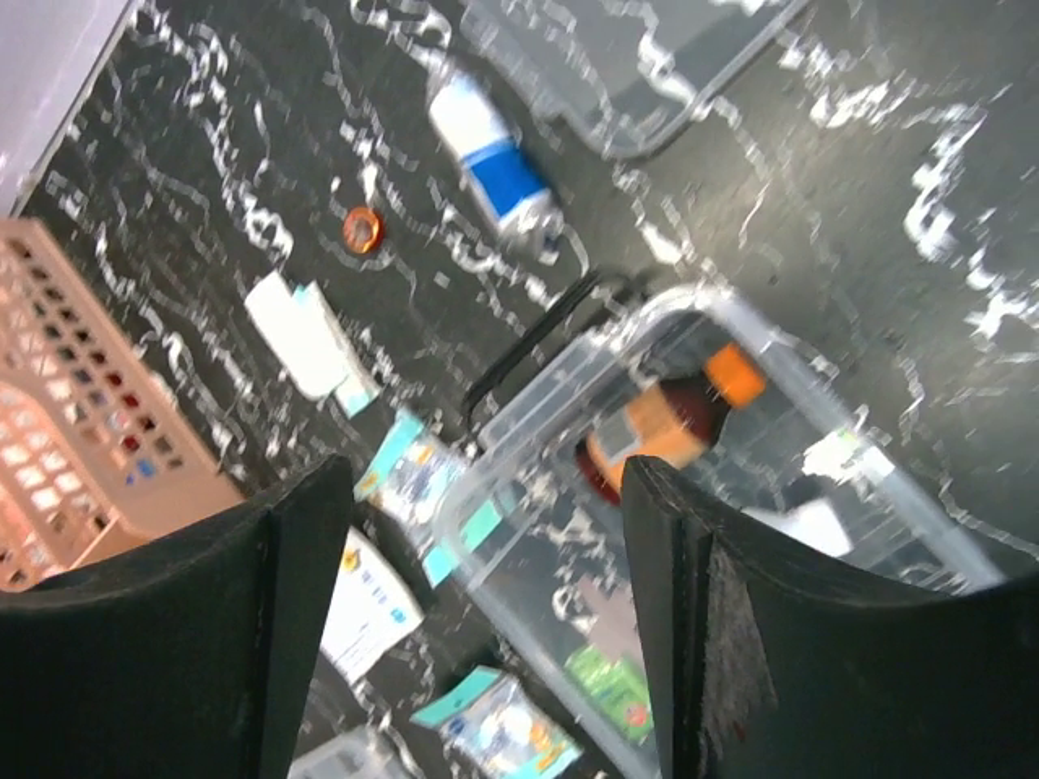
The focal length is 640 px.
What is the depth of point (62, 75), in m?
0.459
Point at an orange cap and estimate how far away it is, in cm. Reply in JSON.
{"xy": [731, 372], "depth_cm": 30.7}
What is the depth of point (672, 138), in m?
0.331
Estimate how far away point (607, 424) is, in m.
0.333
